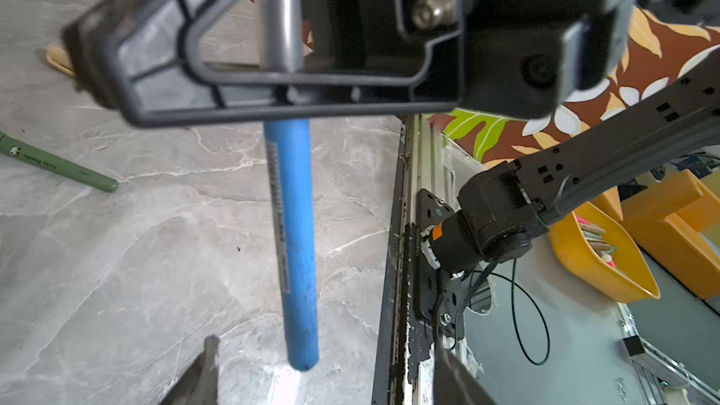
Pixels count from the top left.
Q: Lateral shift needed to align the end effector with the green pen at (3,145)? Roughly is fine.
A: Left 23 cm.
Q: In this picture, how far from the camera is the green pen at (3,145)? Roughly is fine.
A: 26 cm.
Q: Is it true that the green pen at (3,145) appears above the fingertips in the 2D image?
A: Yes.
